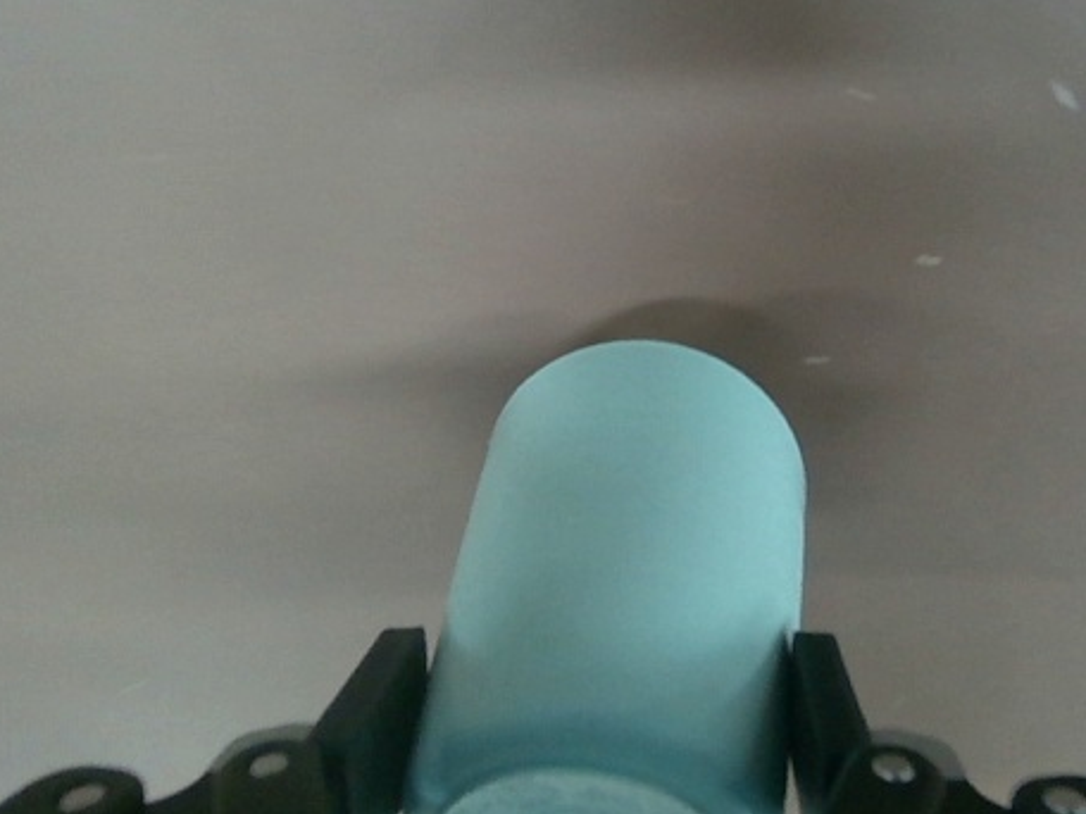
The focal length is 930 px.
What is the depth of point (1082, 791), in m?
0.105
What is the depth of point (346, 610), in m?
0.259
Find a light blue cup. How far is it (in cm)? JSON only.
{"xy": [598, 767], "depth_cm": 11.7}
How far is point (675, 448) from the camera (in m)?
0.162
